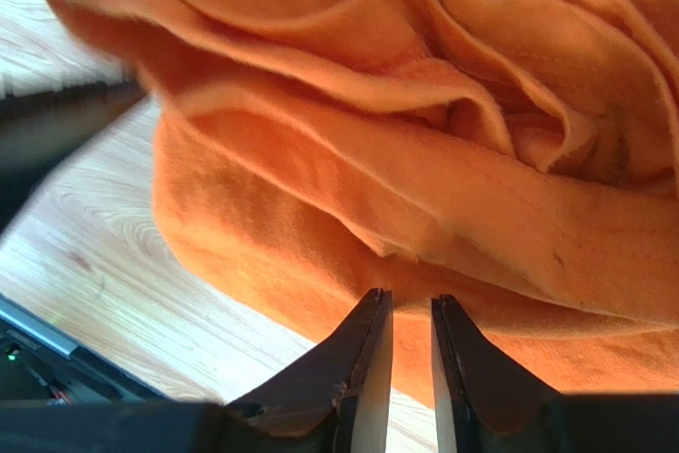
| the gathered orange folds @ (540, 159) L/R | Right |
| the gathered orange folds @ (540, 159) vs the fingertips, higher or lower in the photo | Higher |
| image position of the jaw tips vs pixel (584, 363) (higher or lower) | Higher |
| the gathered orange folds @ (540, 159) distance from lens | 11.1 cm |
